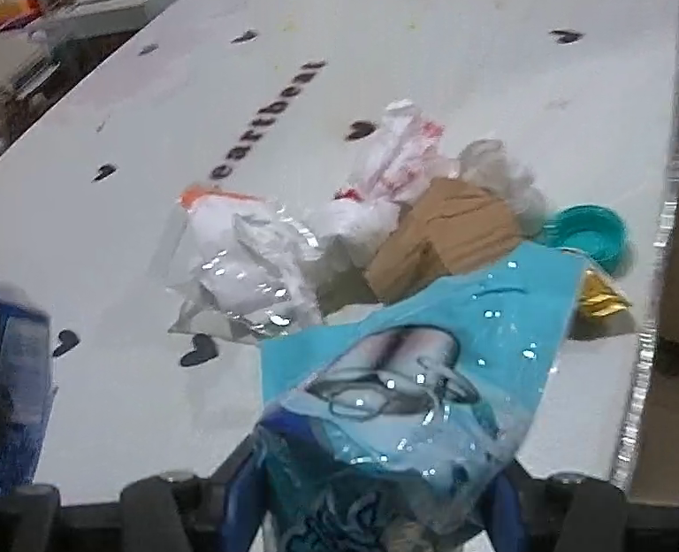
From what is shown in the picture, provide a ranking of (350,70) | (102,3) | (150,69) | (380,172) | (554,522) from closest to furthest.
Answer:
(554,522) < (380,172) < (350,70) < (150,69) < (102,3)

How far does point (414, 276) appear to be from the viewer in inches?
13.47

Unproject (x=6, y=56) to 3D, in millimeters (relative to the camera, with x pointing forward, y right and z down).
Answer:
(989, -579, -379)

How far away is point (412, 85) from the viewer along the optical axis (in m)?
0.57

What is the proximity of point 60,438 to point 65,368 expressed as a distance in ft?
0.19

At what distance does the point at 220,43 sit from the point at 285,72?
0.15 m

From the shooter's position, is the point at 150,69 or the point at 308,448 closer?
the point at 308,448

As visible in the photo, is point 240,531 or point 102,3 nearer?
point 240,531

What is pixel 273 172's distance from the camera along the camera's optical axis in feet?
1.72

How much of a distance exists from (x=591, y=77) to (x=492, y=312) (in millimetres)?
456

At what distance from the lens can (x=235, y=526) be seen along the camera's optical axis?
9.9 cm

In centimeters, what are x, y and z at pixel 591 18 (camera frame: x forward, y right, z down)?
(58.6, 24.7, -25.9)

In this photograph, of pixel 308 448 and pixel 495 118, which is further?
pixel 495 118

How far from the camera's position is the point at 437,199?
1.187 ft

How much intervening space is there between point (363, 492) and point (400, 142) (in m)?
0.33

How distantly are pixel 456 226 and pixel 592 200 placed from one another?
0.13m

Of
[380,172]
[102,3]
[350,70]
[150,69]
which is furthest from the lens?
[102,3]

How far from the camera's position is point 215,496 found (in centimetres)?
10.1

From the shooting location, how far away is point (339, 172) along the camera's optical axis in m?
0.50

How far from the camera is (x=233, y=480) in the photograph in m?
0.11

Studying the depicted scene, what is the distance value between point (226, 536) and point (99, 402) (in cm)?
33.4

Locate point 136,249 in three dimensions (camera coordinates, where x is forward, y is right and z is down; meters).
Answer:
(0.500, -0.159, -0.021)

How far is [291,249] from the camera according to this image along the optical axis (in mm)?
395
